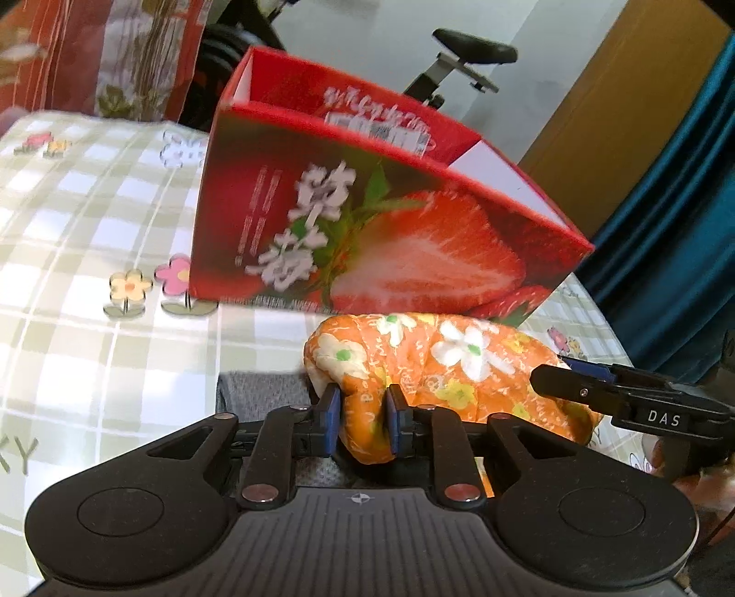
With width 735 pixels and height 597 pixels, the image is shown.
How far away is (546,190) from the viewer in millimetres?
708

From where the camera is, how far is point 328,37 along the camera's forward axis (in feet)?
2.964

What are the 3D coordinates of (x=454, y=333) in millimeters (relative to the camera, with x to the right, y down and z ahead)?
(55, 14, 198)

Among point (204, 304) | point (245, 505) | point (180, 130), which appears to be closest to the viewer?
point (245, 505)

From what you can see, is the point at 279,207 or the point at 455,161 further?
the point at 455,161

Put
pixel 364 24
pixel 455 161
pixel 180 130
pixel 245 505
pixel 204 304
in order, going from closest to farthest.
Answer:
pixel 245 505, pixel 204 304, pixel 180 130, pixel 455 161, pixel 364 24

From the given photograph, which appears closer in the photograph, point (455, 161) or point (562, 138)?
point (455, 161)

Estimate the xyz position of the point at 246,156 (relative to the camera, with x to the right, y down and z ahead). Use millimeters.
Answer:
(-52, -70, 141)

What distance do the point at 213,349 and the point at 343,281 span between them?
9.2 centimetres

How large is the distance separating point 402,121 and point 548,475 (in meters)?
0.387

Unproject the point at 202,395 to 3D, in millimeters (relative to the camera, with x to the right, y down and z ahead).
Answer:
(-86, 46, 169)

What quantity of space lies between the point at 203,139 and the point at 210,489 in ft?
1.342

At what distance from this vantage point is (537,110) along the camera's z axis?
0.726 meters

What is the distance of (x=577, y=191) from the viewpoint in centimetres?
69.5

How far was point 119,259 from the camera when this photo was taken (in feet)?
0.637

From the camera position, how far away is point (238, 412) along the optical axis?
0.145 metres

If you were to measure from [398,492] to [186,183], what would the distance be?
0.314 meters

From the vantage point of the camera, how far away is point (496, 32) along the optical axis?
85.9 centimetres

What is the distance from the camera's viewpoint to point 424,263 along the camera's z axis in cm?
22.2

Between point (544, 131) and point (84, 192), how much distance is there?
86.6cm

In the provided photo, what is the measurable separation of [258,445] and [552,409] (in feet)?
0.606

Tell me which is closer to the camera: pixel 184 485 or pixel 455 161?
pixel 184 485

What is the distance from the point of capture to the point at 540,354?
0.216m
